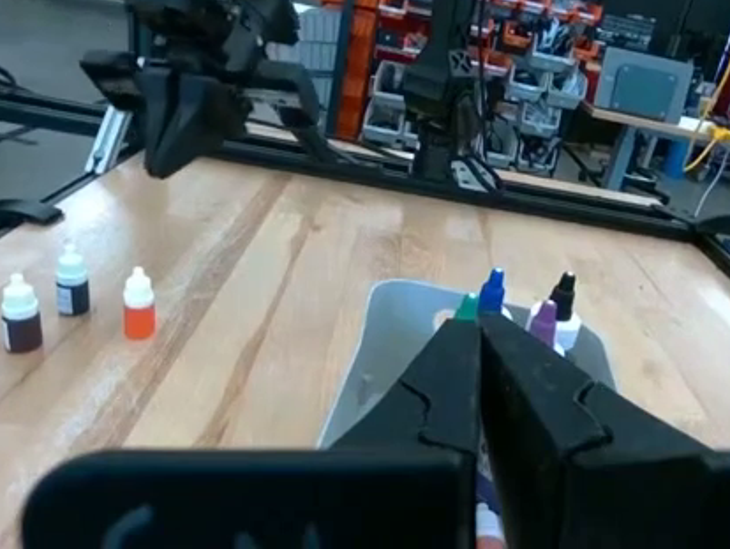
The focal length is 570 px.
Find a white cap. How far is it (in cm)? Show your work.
Position in the image: (20, 300)
Edges: (20, 274), (20, 318)
Size in the image = 318 − 274 = 44 px
True size ≈ 2.6 cm
Distance = focal length × true size ÷ size in the image = 570 × 2.6 ÷ 44 = 33.7 cm
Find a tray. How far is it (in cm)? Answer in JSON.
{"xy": [408, 302], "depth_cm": 34.3}
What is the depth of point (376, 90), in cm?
226.0
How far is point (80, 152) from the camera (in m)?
2.753
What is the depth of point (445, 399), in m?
0.069
